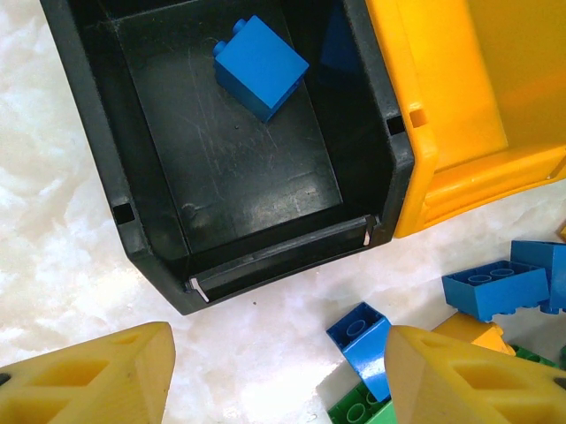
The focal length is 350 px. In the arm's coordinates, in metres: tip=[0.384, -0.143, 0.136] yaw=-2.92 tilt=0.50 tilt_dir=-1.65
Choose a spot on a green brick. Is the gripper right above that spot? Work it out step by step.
Green brick: pixel (358, 406)
Spot straight below the gripper: (252, 284)
Offset right in the image ~ 0.067 m
Offset up in the image ~ -0.079 m
Image right, in the arm's axes = (cos(yaw), sin(yaw)) = (cos(-2.92), sin(-2.92)) = (-0.976, -0.220)
Image up, in the arm's axes = (-sin(yaw), cos(yaw)) = (0.220, -0.976)
Move = offset right * image right + offset up * image up = 0.067 * (-0.976, -0.220) + (-0.079) * (0.220, -0.976) = (-0.083, 0.062) m
Goal = tip + move = (0.384, -0.143) + (-0.083, 0.062) = (0.301, -0.081) m
Length of the move = sqrt((-0.083)**2 + 0.062**2) = 0.104 m
Lined up (within 0.02 m)? 0.104 >= 0.02, so no
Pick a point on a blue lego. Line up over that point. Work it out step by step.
Blue lego: pixel (258, 68)
Spot straight below the gripper: (252, 284)
Offset right in the image ~ 0.002 m
Offset up in the image ~ 0.111 m
Image right, in the arm's axes = (cos(yaw), sin(yaw)) = (cos(-2.92), sin(-2.92)) = (-0.976, -0.220)
Image up, in the arm's axes = (-sin(yaw), cos(yaw)) = (0.220, -0.976)
Move = offset right * image right + offset up * image up = 0.002 * (-0.976, -0.220) + 0.111 * (0.220, -0.976) = (0.022, -0.109) m
Goal = tip + move = (0.384, -0.143) + (0.022, -0.109) = (0.406, -0.252) m
Length of the move = sqrt(0.022**2 + (-0.109)**2) = 0.111 m
Lined up before the move (within 0.02 m)? 0.111 >= 0.02, so no
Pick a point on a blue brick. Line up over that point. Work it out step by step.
Blue brick: pixel (482, 291)
Spot straight below the gripper: (252, 284)
Offset right in the image ~ 0.134 m
Offset up in the image ~ -0.007 m
Image right, in the arm's axes = (cos(yaw), sin(yaw)) = (cos(-2.92), sin(-2.92)) = (-0.976, -0.220)
Image up, in the arm's axes = (-sin(yaw), cos(yaw)) = (0.220, -0.976)
Move = offset right * image right + offset up * image up = 0.134 * (-0.976, -0.220) + (-0.007) * (0.220, -0.976) = (-0.132, -0.023) m
Goal = tip + move = (0.384, -0.143) + (-0.132, -0.023) = (0.252, -0.166) m
Length of the move = sqrt((-0.132)**2 + (-0.023)**2) = 0.134 m
Lined up before the move (within 0.02 m)? 0.134 >= 0.02, so no
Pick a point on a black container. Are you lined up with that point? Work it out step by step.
Black container: pixel (228, 202)
Spot straight below the gripper: (252, 284)
Offset right in the image ~ -0.011 m
Offset up in the image ~ 0.045 m
Image right, in the arm's axes = (cos(yaw), sin(yaw)) = (cos(-2.92), sin(-2.92)) = (-0.976, -0.220)
Image up, in the arm's axes = (-sin(yaw), cos(yaw)) = (0.220, -0.976)
Move = offset right * image right + offset up * image up = -0.011 * (-0.976, -0.220) + 0.045 * (0.220, -0.976) = (0.021, -0.042) m
Goal = tip + move = (0.384, -0.143) + (0.021, -0.042) = (0.405, -0.185) m
Length of the move = sqrt(0.021**2 + (-0.042)**2) = 0.047 m
Lined up (within 0.02 m)? 0.047 >= 0.02, so no
